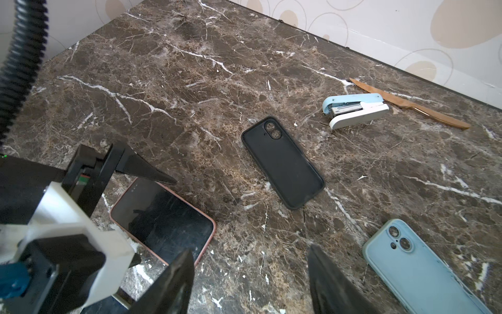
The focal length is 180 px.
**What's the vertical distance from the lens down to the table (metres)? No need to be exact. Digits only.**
0.27

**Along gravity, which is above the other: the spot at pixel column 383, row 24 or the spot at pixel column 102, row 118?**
spot at pixel column 383, row 24

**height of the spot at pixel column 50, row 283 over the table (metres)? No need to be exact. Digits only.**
0.17

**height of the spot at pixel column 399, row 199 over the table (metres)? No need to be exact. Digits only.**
0.00

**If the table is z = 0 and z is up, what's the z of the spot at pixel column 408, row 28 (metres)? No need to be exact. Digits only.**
0.05

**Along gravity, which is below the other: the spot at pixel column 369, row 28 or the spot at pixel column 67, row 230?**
spot at pixel column 369, row 28

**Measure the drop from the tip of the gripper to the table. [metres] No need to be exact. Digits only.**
0.16

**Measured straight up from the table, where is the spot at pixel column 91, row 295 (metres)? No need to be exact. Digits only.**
0.15

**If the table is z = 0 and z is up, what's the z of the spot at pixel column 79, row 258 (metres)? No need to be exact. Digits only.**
0.16

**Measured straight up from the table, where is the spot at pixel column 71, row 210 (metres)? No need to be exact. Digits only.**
0.14

